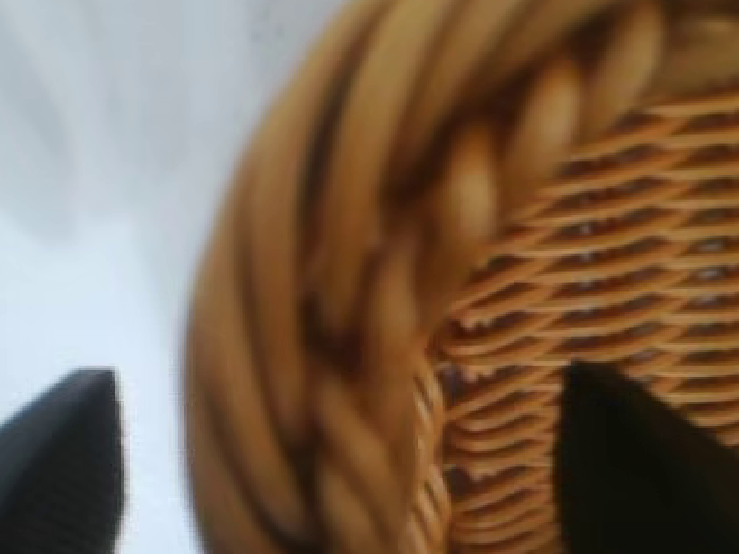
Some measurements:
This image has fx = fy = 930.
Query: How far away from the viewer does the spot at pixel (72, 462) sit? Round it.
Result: The spot at pixel (72, 462) sits about 4 in away.
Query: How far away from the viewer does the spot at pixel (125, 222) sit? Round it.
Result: The spot at pixel (125, 222) sits about 6 in away.
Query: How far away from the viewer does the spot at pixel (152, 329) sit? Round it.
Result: The spot at pixel (152, 329) sits about 6 in away.
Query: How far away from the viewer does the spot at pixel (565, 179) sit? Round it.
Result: The spot at pixel (565, 179) sits about 6 in away.
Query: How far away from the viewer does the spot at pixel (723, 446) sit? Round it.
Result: The spot at pixel (723, 446) sits about 4 in away.
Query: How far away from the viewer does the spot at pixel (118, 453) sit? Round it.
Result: The spot at pixel (118, 453) sits about 5 in away.
